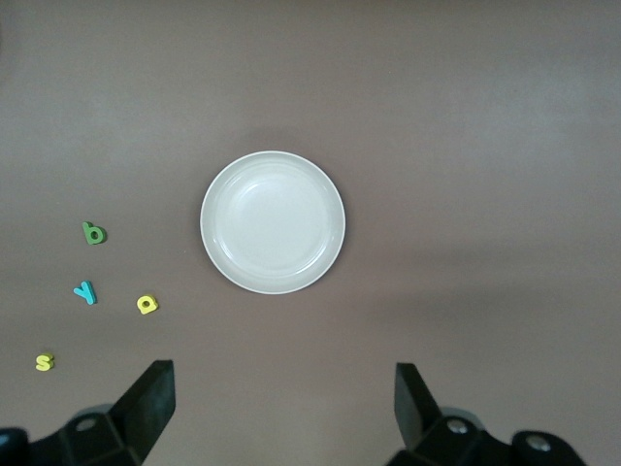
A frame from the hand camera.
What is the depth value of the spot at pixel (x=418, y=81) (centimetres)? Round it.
52 centimetres

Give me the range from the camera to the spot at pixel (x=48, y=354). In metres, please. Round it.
0.56 metres

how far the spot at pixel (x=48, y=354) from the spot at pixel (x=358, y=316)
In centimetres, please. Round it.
47 centimetres

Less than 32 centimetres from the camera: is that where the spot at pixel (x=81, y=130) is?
nope

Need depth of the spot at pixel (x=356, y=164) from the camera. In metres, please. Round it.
0.53 metres

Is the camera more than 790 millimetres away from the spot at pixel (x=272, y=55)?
nope

